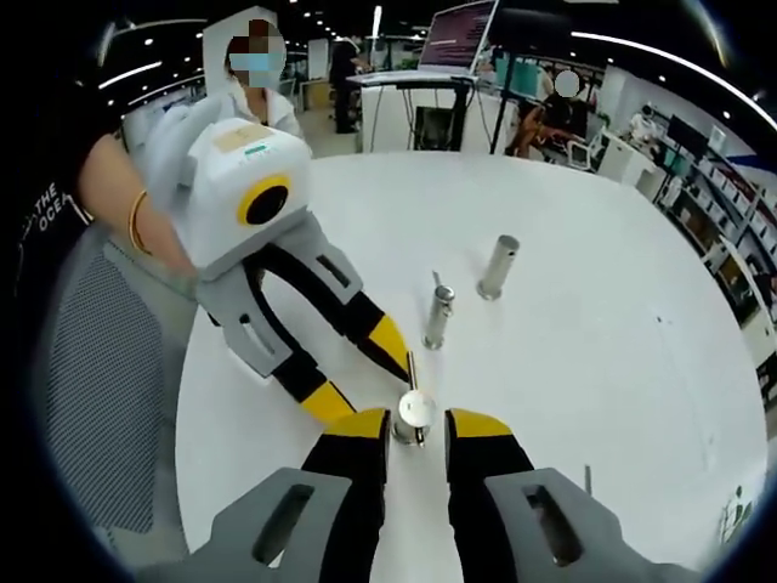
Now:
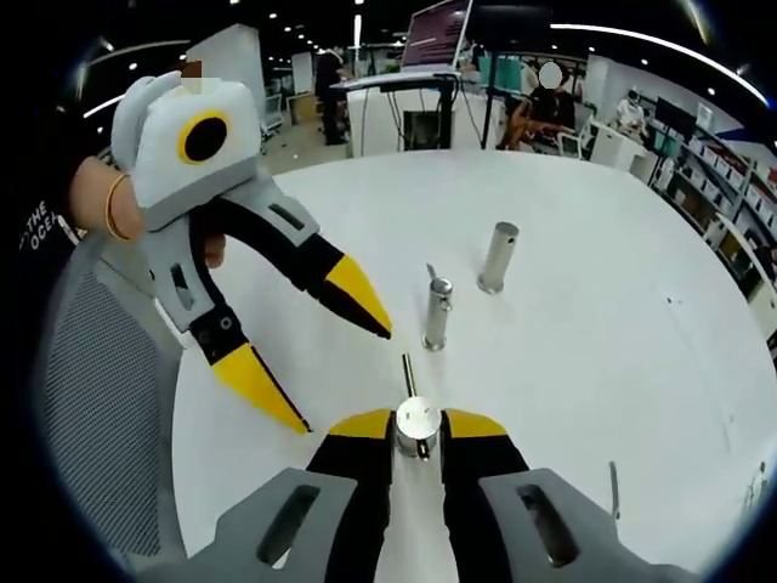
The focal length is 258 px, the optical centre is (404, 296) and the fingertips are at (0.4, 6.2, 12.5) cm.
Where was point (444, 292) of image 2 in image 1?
[447, 298]
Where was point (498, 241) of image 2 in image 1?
[499, 253]
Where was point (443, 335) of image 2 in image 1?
[442, 336]
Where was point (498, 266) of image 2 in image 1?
[497, 275]
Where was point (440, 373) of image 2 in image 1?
[437, 369]
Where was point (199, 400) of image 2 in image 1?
[209, 383]
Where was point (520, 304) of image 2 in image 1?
[516, 310]
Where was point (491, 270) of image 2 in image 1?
[490, 278]
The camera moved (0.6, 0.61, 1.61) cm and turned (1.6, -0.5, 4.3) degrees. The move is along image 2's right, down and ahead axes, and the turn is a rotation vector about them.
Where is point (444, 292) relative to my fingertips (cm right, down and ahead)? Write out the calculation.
In image 1: (447, 298)
Lens distortion: small
With the camera's turn undone = (447, 298) rotated by (-1.6, 0.5, -4.3) degrees = (450, 302)
Disparity in y = 302 - 292 = 10 px
Pixels from centre = 302 - 296 = 6 px
Depth = (focal length · move down - pixels from centre · move ahead) / disparity = (258 · 0.61 - 6 · 1.61) / 10 = (157.38 - 9.66) / 10 = 147.72 / 10 = 14.8 cm
Right of the camera = (x - centre x) · depth / focal length = (444 - 404) · 14.8 / 258 = 2.3 cm
Down from the camera = (y - centre y) · depth / focal length = (292 - 296) · 14.8 / 258 = -0.2 cm
Offset = (right, down, depth) - fingertips = (2.3, -0.2, 14.8) - (0.4, 6.2, 12.5) = (1.9, -6.4, 2.3) cm
If I closed now, would that point be between the fingertips? no
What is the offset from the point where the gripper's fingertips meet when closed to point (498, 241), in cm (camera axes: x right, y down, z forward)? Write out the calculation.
In image 1: (499, 253)
Lens distortion: small
With the camera's turn undone = (499, 253) rotated by (-1.6, 0.5, -4.3) degrees = (498, 253)
Disparity in y = 253 - 241 = 12 px
Pixels from centre = 253 - 296 = -43 px
Depth = (focal length · move down - pixels from centre · move ahead) / disparity = (258 · 0.61 - (-43) · 1.61) / 12 = (157.38 - (-69.23)) / 12 = 226.61 / 12 = 18.9 cm
Right of the camera ≈ 7.3 cm
Down from the camera ≈ -4.3 cm
Offset = (right, down, depth) - fingertips = (7.3, -4.3, 18.9) - (0.4, 6.2, 12.5) = (6.9, -10.5, 6.4) cm
If I closed now, would that point be between the fingertips? no
